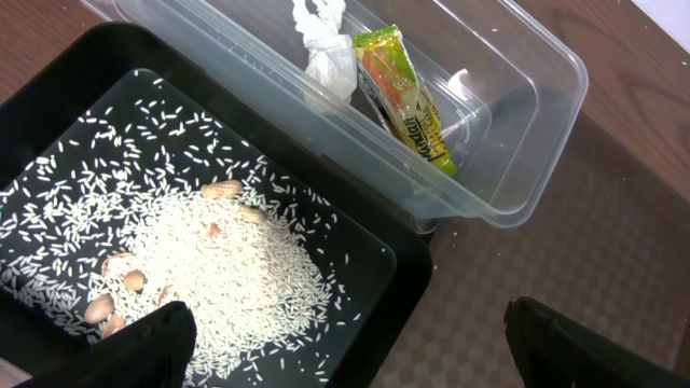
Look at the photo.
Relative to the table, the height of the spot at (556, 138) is 10 centimeters.
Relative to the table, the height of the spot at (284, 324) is 0 centimeters.
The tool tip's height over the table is 17 centimeters.
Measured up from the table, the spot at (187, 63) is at 3 centimeters.
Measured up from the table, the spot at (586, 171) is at 0 centimeters.
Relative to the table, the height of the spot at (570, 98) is 10 centimeters.
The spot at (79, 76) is 2 centimeters above the table.
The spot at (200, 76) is 3 centimeters above the table.
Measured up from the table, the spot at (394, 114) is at 2 centimeters.
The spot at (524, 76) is 7 centimeters above the table.
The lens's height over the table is 26 centimeters.
